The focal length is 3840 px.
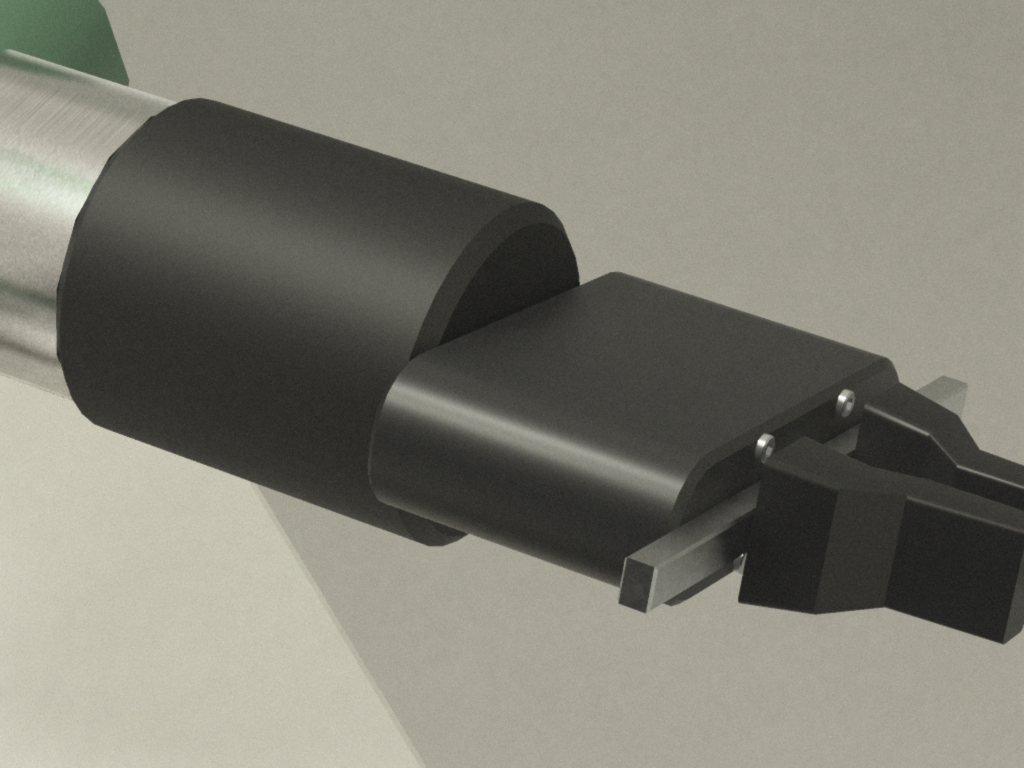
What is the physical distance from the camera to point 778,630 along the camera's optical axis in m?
1.81

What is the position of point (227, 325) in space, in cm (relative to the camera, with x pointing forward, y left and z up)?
(68.2, 5.0, 1.0)

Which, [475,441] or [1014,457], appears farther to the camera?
[1014,457]

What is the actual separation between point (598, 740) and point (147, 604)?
2.896 feet

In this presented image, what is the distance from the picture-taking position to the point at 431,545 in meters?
0.70

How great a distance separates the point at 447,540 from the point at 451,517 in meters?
0.05

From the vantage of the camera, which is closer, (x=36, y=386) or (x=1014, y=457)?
(x=36, y=386)

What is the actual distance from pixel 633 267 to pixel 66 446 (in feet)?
3.54

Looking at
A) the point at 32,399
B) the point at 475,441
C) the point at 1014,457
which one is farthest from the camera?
the point at 1014,457

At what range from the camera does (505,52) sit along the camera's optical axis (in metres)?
2.12

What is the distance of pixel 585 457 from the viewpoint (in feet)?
2.09

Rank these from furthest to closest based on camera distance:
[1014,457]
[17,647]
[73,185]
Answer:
[1014,457] → [17,647] → [73,185]

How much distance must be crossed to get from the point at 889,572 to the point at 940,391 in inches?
3.07

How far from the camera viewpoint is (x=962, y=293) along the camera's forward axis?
1976mm

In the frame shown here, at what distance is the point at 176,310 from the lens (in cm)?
68.7

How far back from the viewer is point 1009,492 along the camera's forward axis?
25.91 inches

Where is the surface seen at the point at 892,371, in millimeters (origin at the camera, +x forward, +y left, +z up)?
(702, -69, 2)

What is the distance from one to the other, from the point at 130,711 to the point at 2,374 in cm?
15.3

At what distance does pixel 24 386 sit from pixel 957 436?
336mm

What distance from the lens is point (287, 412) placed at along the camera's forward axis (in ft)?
2.23

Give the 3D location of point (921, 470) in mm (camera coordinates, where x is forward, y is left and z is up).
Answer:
(672, -72, -15)

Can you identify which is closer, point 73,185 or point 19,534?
point 73,185

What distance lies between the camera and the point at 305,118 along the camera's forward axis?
2078 millimetres
